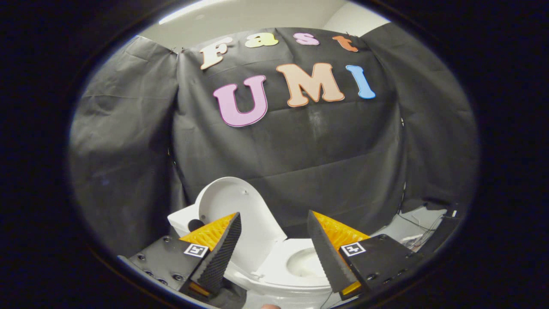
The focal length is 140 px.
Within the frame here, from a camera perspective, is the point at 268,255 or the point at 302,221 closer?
the point at 268,255

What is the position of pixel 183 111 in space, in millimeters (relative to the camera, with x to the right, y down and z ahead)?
(-595, -351, 693)

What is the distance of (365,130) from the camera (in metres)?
0.723

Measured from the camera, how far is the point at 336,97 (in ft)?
2.189

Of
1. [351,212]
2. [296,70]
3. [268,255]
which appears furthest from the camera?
[351,212]

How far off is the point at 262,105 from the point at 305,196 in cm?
59.9

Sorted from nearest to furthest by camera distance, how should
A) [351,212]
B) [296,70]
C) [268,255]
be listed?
[268,255] < [296,70] < [351,212]

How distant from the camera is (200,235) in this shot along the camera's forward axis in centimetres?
8.7

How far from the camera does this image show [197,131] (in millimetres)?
703

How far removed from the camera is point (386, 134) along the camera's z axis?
0.747 metres

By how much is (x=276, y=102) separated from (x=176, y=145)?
645 mm

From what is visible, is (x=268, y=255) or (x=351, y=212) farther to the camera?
(x=351, y=212)

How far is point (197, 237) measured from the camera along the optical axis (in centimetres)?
8.2

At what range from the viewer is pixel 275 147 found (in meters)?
0.716

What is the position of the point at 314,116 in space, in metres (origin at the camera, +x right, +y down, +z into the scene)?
(0.194, -0.265, 0.694)

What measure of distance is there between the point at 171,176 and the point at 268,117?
2.161 feet

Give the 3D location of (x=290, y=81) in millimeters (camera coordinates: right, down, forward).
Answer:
(66, -482, 643)

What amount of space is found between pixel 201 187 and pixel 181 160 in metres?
0.220

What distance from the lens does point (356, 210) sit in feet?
2.379

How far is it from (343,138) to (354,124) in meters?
0.134

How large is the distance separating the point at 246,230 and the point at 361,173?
716mm

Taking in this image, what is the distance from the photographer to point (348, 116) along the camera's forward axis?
70.1 cm

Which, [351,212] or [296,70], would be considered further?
[351,212]
